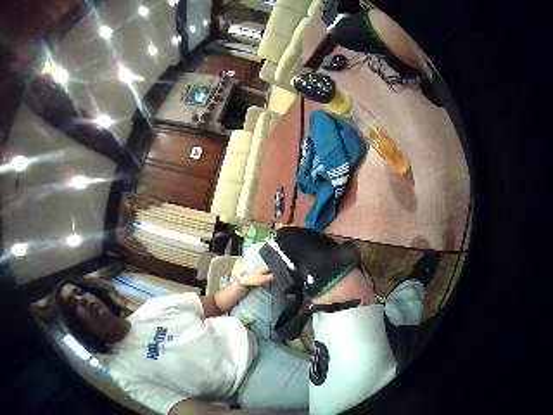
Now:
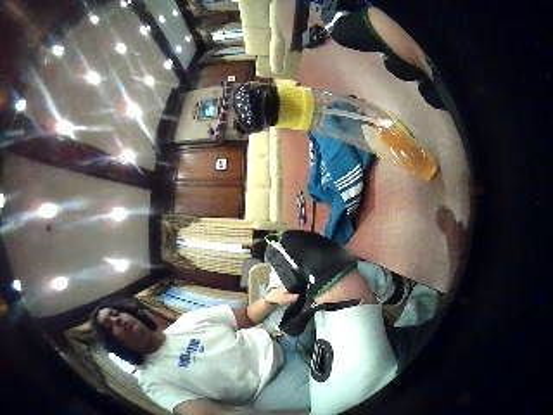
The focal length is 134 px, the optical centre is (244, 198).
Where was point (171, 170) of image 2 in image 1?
[144, 147]
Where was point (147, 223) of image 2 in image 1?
[107, 200]
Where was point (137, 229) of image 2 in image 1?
[96, 203]
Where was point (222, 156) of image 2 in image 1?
[198, 145]
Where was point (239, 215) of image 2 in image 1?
[203, 207]
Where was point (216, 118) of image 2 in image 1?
[204, 106]
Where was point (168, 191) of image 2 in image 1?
[136, 168]
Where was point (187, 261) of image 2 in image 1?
[141, 247]
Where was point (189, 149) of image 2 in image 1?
[167, 130]
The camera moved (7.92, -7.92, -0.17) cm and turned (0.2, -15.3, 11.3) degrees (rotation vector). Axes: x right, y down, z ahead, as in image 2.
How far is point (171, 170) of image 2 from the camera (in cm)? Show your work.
In image 1: (144, 147)
Lens distortion: too large to triangulate
Estimated depth ≈ 394.2 cm
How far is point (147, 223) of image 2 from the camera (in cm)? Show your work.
In image 1: (107, 200)
Lens distortion: too large to triangulate
Estimated depth ≈ 365.1 cm
